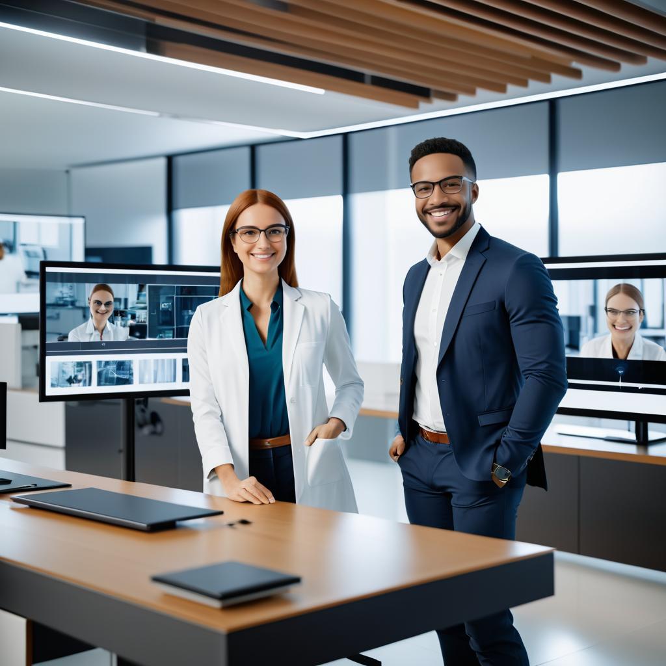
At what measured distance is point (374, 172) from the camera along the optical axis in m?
8.37

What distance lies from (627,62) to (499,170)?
2.03m

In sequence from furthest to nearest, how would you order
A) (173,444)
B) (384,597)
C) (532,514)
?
(173,444) → (532,514) → (384,597)

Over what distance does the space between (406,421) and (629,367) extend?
6.81ft

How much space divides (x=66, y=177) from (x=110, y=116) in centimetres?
354

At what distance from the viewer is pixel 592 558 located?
470 centimetres

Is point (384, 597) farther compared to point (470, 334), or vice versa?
point (470, 334)

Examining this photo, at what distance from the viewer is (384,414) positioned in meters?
5.00

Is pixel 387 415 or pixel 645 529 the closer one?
pixel 645 529

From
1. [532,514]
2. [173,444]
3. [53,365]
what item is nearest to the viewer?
[53,365]

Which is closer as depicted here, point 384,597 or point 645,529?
point 384,597

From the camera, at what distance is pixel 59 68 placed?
5902mm

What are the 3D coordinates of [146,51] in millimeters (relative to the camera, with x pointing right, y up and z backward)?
(-1057, 1594, -5023)

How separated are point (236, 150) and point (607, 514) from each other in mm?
6577

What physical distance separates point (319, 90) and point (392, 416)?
268 cm

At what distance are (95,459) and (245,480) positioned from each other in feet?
12.5

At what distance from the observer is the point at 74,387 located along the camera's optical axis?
12.0ft

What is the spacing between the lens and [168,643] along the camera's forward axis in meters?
1.32

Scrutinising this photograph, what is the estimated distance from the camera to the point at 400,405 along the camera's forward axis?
2.52m

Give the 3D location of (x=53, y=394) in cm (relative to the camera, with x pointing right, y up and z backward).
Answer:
(-114, -25, -361)

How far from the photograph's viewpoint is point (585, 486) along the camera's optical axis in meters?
4.32

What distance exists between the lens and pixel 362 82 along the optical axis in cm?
591

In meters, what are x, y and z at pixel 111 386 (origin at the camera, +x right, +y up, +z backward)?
(-0.92, -0.22, -3.71)
